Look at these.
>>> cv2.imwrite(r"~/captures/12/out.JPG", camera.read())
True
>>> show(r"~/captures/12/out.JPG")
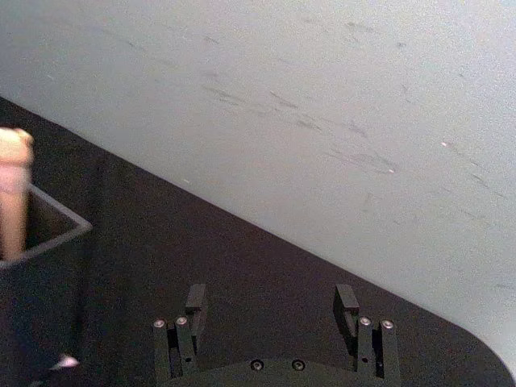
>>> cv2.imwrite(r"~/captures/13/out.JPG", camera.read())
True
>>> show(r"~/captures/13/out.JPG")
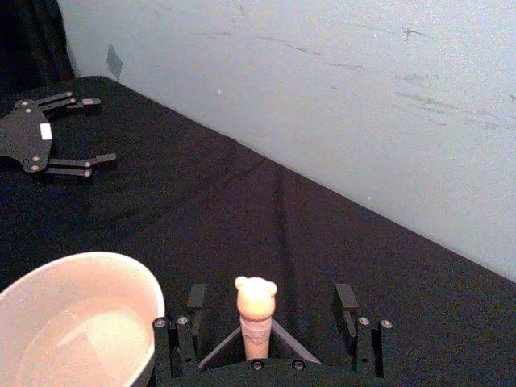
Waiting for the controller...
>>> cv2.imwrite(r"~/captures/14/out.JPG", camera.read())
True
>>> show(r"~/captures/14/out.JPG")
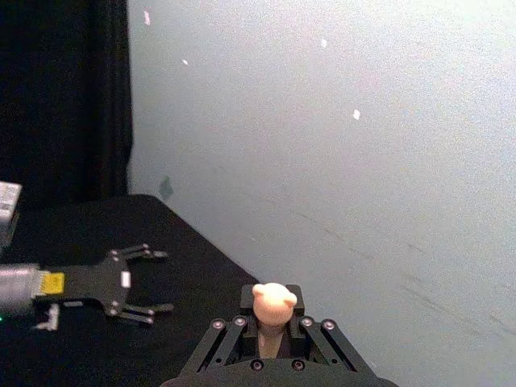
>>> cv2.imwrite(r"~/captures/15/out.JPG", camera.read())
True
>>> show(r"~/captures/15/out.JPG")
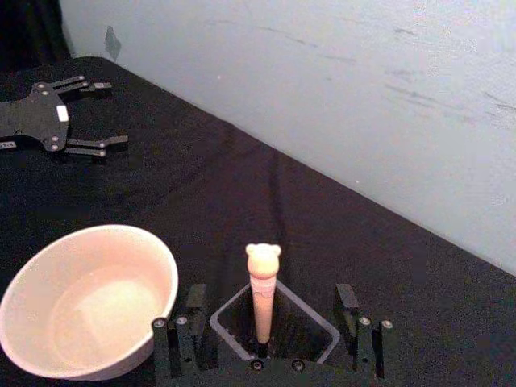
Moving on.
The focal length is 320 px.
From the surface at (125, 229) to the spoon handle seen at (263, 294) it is 16.8cm.
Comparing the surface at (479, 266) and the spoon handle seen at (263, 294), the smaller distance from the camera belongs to the spoon handle seen at (263, 294).
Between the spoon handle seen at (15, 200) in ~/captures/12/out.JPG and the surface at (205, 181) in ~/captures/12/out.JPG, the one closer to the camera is the spoon handle seen at (15, 200) in ~/captures/12/out.JPG.
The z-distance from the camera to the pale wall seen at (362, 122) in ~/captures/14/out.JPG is 43.3cm.
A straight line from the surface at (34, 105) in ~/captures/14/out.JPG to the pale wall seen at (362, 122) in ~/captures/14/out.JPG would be 80.8cm long.
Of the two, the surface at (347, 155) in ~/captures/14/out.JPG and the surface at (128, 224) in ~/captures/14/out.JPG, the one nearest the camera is the surface at (347, 155) in ~/captures/14/out.JPG.
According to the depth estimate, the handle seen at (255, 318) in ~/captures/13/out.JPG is 15.1cm from the camera.
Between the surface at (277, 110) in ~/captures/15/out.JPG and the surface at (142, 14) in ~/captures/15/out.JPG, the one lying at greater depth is the surface at (142, 14) in ~/captures/15/out.JPG.
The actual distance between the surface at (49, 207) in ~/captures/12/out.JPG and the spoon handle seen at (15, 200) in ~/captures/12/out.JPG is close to 1.8cm.
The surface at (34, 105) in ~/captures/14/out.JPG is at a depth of 79.9cm.
